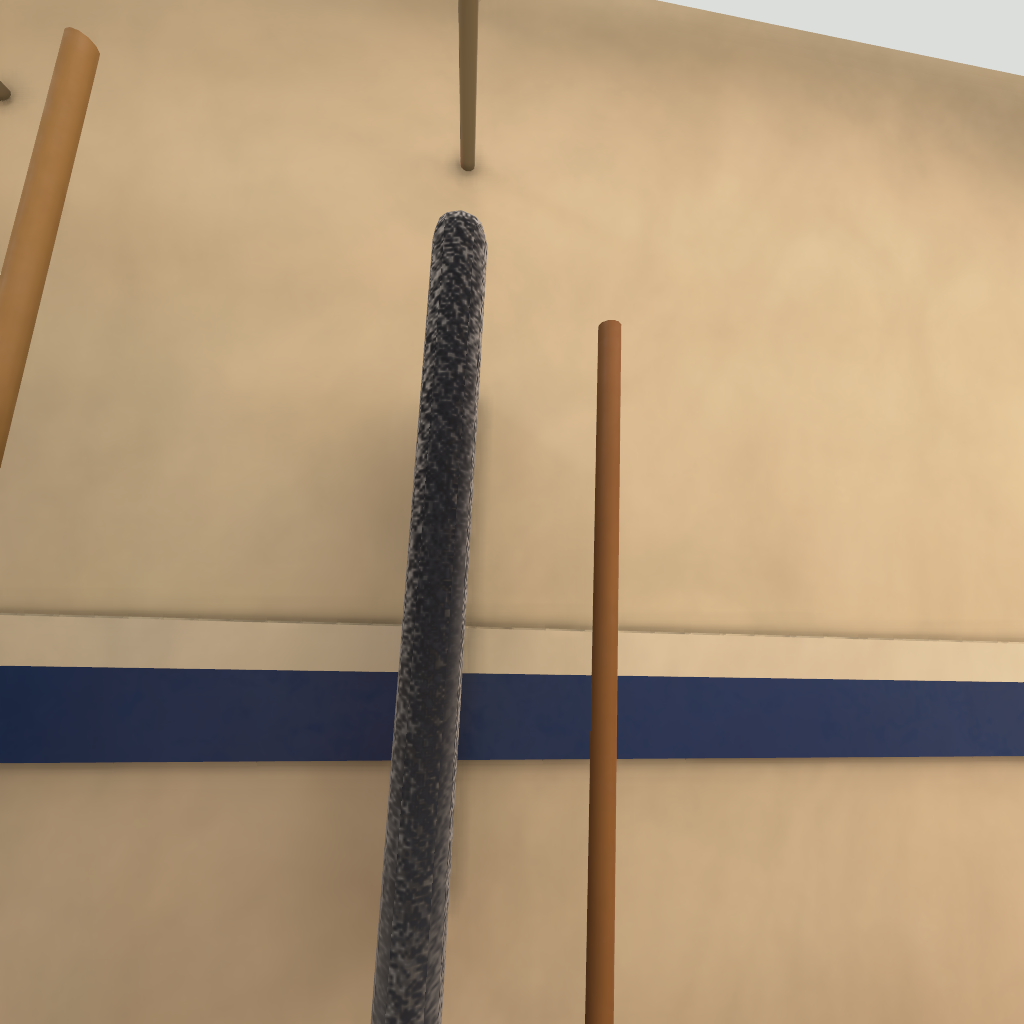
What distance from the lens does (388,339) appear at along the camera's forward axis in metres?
0.713

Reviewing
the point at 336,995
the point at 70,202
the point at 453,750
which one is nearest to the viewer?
the point at 453,750

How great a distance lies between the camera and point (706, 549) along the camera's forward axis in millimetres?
732

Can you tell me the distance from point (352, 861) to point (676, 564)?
27.71 inches

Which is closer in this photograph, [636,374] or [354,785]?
[354,785]

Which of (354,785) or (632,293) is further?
(632,293)

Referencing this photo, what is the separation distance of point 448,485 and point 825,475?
2.665 feet

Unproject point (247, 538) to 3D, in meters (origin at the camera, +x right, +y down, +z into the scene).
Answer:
(-0.428, 0.043, 0.645)

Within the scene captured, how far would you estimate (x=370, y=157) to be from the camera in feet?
2.468

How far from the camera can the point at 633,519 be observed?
723 millimetres

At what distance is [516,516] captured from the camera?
699mm

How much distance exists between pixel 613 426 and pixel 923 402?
32.82 inches

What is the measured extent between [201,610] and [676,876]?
2.884 ft

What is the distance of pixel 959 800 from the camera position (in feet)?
2.388

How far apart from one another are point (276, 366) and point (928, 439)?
1269 millimetres

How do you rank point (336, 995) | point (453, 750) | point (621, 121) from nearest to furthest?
point (453, 750), point (336, 995), point (621, 121)

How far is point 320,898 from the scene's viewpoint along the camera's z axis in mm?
595

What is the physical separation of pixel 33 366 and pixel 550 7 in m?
1.207

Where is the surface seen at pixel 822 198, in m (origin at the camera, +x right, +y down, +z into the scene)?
(0.671, -0.678, 0.862)

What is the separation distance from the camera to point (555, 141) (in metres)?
0.803

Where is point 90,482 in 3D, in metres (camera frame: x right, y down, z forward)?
(-0.665, -0.047, 0.629)

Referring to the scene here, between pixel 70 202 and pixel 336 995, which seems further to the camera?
pixel 70 202

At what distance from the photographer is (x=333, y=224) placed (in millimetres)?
727
